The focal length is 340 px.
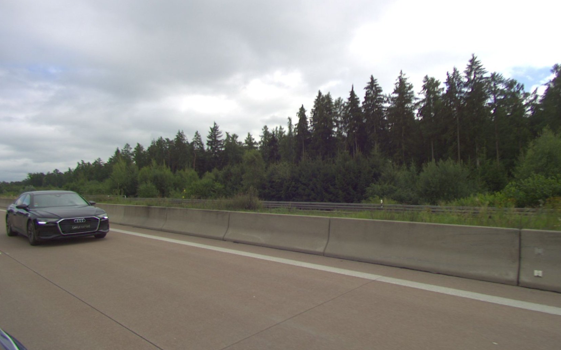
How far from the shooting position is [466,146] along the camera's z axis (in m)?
73.7

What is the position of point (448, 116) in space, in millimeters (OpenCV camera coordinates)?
(35731, -12037, 71802)

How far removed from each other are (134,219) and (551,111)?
83.0 meters

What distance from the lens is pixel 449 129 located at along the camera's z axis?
227 feet

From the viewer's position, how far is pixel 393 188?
137 feet

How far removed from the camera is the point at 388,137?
76.3m

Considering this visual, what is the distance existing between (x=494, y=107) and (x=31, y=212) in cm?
7808

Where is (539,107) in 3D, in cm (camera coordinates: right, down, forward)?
(5568, -1408, 7218)

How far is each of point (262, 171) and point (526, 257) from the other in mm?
53847

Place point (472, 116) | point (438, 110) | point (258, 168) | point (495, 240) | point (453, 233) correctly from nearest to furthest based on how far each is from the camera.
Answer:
point (495, 240) → point (453, 233) → point (258, 168) → point (472, 116) → point (438, 110)

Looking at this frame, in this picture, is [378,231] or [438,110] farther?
[438,110]

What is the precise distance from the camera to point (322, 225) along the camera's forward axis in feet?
24.6

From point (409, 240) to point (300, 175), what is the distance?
48.5 m

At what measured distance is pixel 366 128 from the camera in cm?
7744

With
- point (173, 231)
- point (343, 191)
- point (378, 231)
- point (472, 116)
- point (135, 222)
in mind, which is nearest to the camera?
point (378, 231)

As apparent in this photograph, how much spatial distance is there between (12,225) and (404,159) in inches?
2832

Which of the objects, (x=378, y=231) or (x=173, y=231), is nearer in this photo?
(x=378, y=231)

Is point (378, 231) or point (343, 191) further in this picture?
point (343, 191)

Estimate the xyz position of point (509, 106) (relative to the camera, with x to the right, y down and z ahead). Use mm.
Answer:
(46966, -13751, 68998)

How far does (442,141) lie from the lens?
2769 inches

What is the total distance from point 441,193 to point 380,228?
34773 mm

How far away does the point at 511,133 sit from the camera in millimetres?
78144

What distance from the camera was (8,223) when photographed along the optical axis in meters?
11.6
